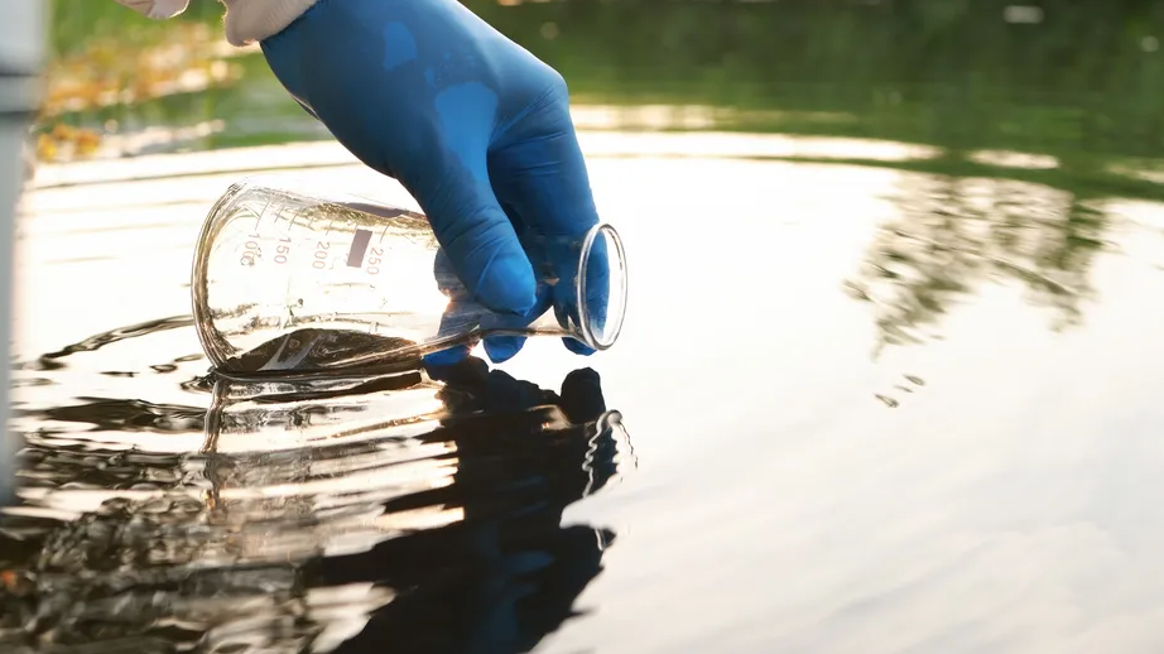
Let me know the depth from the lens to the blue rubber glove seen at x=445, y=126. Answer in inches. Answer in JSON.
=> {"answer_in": 30.4}
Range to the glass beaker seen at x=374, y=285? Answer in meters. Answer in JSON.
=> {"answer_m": 0.801}
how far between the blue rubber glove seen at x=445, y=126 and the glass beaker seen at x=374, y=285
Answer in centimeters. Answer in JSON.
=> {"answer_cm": 6.7}
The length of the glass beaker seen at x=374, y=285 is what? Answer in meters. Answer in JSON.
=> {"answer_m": 0.149}
